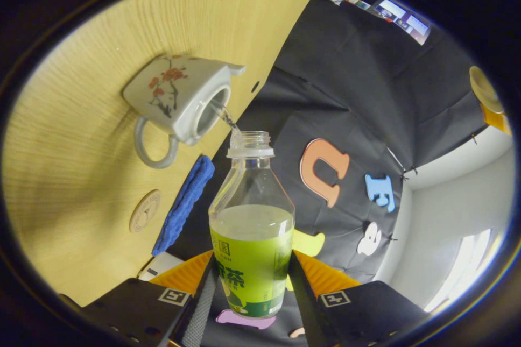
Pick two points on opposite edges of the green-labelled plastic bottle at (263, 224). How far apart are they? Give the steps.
Actual span ≈ 5.5 cm
Endpoints: (209, 223), (294, 226)
Span in pixels = √((294 - 209)² + (226 - 223)²) = 85 px
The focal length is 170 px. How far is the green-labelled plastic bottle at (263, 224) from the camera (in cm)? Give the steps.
Depth = focal length · actual span / span in pixels = 170 · 5.5 / 85 = 11.0 cm
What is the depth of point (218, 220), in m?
0.104
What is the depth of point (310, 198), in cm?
80.0
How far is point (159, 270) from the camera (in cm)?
39.5
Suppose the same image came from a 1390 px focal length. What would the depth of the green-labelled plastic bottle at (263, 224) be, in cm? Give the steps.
Depth = focal length · actual span / span in pixels = 1390 · 5.5 / 85 = 89.9 cm
